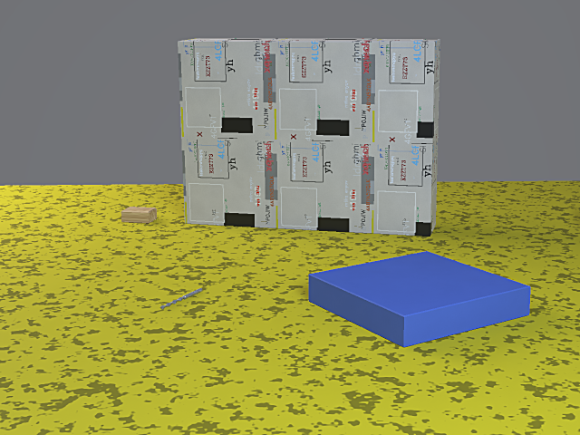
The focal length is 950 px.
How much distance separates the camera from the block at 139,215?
About 42.0 inches

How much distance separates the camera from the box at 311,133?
About 39.5 inches

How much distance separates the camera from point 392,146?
About 38.8 inches

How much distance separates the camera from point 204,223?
About 41.7 inches

